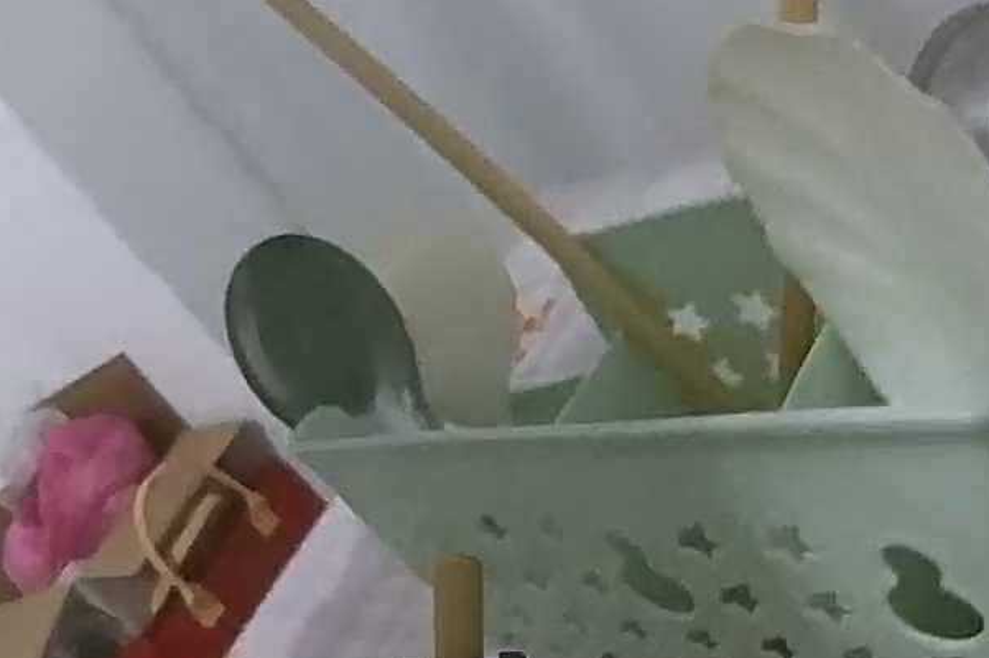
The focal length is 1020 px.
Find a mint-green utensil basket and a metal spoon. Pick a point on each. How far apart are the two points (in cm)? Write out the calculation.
Mint-green utensil basket: pixel (823, 611), depth ≈ 16.0 cm
Metal spoon: pixel (311, 328), depth ≈ 24.6 cm
Gap in the image plane ≈ 11.3 cm
Depth gap = 24.6 - 16.0 = 8.6 cm
Distance = √(gap in the image plane² + depth gap²) = √(11.3² + 8.6²) = 14.2 cm
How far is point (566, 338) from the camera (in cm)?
52.7
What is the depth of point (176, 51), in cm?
118.0
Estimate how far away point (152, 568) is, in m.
1.17
